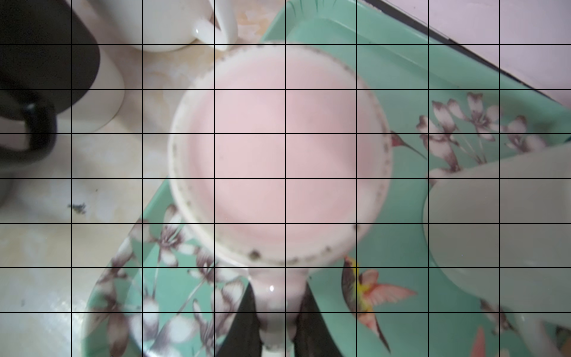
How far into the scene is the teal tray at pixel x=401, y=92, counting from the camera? Approx. 0.175 m
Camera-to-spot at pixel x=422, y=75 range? Approx. 0.181 m
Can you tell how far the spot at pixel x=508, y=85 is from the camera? Approx. 0.171 m
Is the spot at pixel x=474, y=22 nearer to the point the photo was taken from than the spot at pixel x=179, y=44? No
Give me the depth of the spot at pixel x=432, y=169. Approx. 0.159 m
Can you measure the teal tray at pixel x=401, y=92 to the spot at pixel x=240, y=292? Approx. 0.197 m
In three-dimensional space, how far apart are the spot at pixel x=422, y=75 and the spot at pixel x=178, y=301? Approx. 0.258 m
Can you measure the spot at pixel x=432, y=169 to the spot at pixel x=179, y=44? Approx. 0.229 m
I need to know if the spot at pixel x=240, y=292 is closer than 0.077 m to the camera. No
